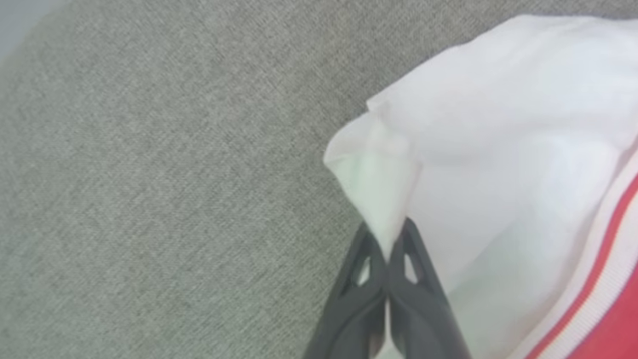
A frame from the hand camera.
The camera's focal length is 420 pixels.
In this picture, how far from the camera is the white sleeve at (x=525, y=119) (millimeters)? No need to be exact.
137

Quick one: depth of point (x=579, y=62) (millimeters)? No need to be exact.
132

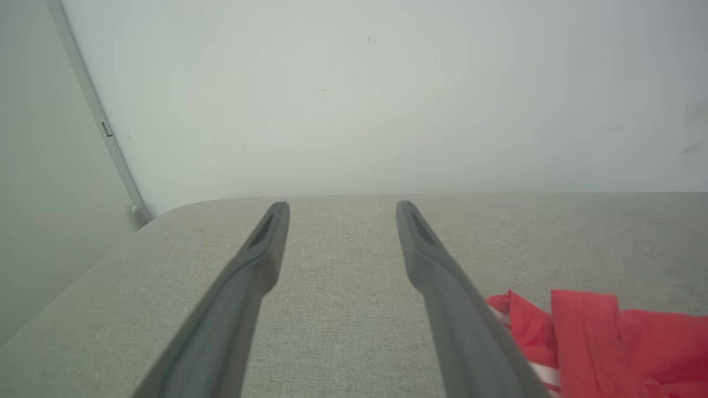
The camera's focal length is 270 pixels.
In this picture, how far from the camera is the thin metal strip at (x=99, y=122) (millimeters)? No need to be exact.
635

Quick one: depth of point (x=180, y=224) (millimeters)? No need to be exact.
430

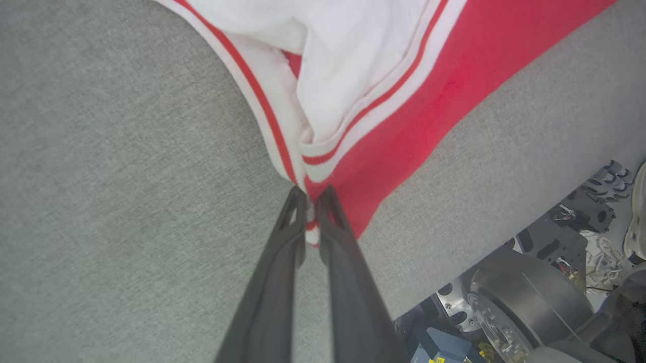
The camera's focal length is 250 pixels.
In this picture, how far from the camera is the grey cushion at (x=125, y=176) (millimeters)? No need to be exact.
133

Quick one: depth of point (x=485, y=70) (millimeters)? No need to be exact.
152

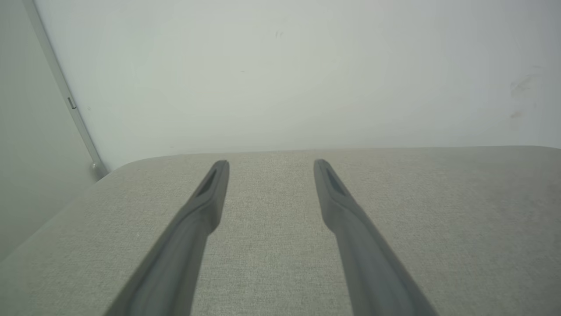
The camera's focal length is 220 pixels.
In this picture, how far from the camera is point (x=254, y=171) (millimeters)? No need to be exact.
419

Quick one: depth of the pale wall at (x=280, y=66) (millimeters)? No need to be exact.
609

